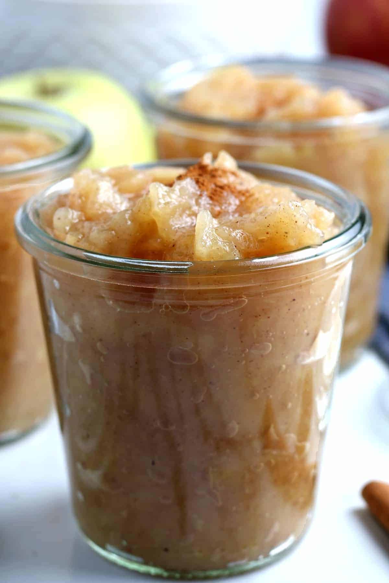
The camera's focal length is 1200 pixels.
What is the real-world size of the cinnamon-dusted mound at its longest? Round it.
=> I'd say 8 centimetres.
what length is the jar rim at column 231, row 266
Round it.
=> My estimate is 10 centimetres.
